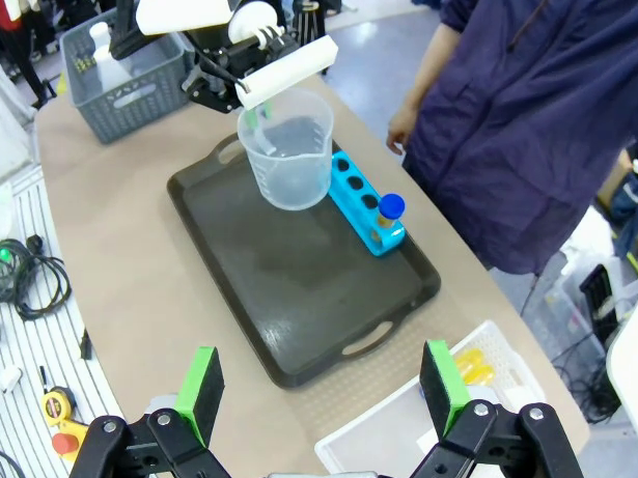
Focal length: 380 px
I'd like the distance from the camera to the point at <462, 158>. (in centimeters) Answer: approximately 61.2 cm
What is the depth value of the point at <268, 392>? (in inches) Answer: approximately 19.1 in
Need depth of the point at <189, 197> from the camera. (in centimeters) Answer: approximately 59.9 cm
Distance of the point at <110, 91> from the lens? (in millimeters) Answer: approximately 542 mm
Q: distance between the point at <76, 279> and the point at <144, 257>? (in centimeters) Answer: approximately 13.1 cm
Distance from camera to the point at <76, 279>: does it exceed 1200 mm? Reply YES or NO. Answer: NO
